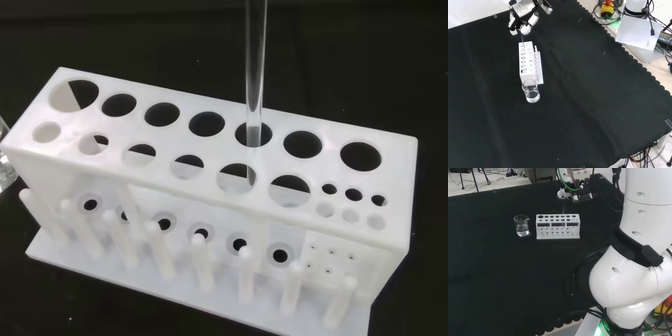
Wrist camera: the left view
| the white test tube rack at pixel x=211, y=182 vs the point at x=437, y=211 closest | The white test tube rack at pixel x=211, y=182. |
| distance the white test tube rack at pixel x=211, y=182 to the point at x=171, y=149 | 3 centimeters. |
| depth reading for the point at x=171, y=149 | 24 centimeters. |
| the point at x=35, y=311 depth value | 28 centimeters. |
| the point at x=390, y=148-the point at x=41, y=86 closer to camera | The point at x=390, y=148. |
